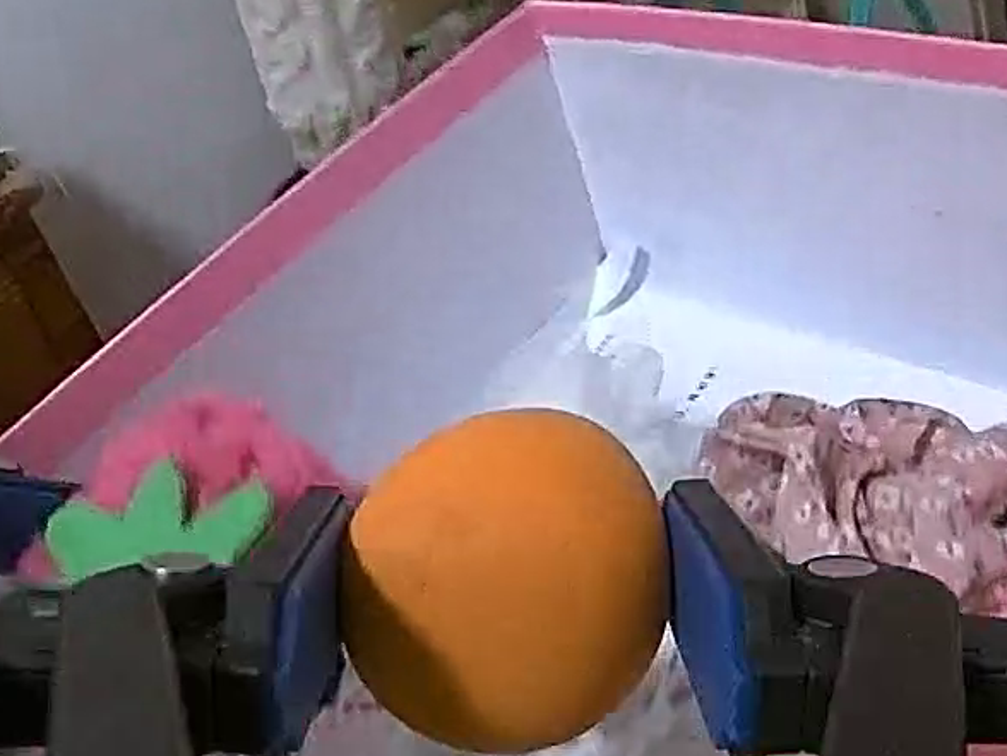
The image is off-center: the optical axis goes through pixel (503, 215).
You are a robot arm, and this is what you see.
[request] Identify the orange ball and give its position relative to the camera as x, y, z in inches, using the axes x right, y down, z forward.
[reply] (0.0, 1.3, 4.9)
